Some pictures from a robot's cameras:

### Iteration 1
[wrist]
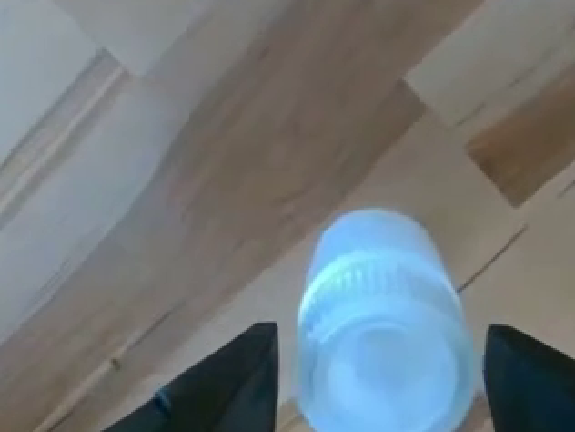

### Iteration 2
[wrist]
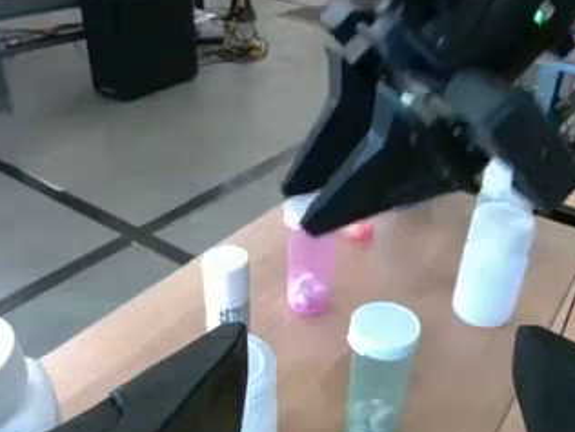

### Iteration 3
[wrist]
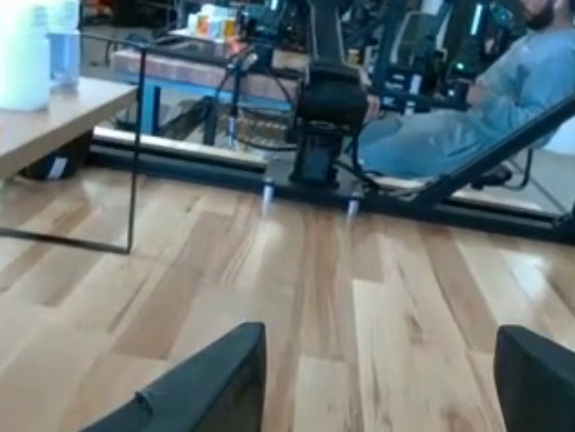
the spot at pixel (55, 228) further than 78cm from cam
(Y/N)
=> N
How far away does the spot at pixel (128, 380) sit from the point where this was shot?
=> Around 37.5cm.
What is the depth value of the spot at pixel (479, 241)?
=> Its depth is about 71.2cm.
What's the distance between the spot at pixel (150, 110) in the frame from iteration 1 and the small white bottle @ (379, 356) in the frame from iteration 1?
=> Just about 9.1cm.
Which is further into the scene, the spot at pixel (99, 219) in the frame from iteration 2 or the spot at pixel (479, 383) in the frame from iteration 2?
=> The spot at pixel (99, 219) in the frame from iteration 2 is further away.
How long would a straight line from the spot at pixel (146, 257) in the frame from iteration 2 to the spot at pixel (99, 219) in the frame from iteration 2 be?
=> The distance is about 35.5cm.
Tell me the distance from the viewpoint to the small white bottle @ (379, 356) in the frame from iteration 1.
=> That's 9.9cm.
